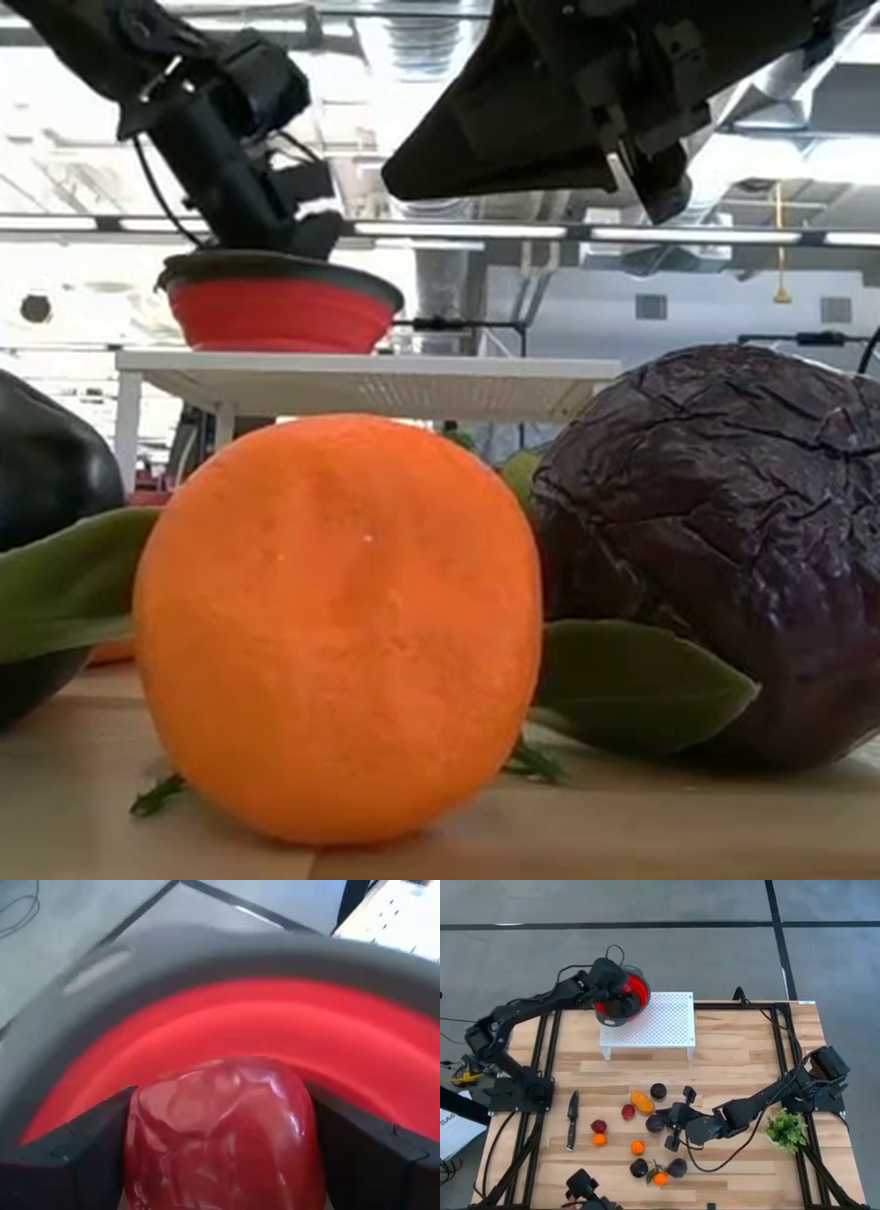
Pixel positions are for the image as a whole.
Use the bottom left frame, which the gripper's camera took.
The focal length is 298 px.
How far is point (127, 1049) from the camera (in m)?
0.120
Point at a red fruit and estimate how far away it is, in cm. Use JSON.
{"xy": [222, 1127], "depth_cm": 7.6}
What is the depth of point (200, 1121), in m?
0.077
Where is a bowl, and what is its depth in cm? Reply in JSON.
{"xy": [342, 1045], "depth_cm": 11.3}
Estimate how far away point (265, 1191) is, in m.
0.074
